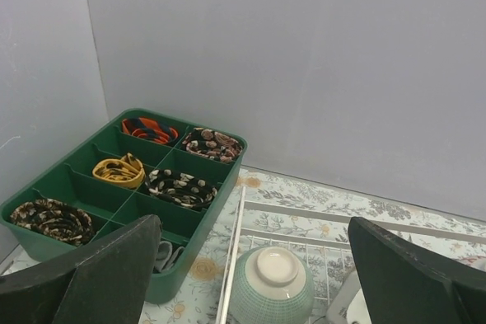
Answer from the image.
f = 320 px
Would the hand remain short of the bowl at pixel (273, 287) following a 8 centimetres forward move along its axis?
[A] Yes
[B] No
[B] No
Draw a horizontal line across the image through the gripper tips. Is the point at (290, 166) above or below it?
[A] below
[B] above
[B] above
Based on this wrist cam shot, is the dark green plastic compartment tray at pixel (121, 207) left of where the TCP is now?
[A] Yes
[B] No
[A] Yes
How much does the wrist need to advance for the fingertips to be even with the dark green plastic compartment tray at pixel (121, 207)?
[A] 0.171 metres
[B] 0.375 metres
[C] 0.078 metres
[A] 0.171 metres
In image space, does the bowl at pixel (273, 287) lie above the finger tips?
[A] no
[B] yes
[A] no
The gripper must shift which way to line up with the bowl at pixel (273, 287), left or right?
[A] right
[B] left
[A] right
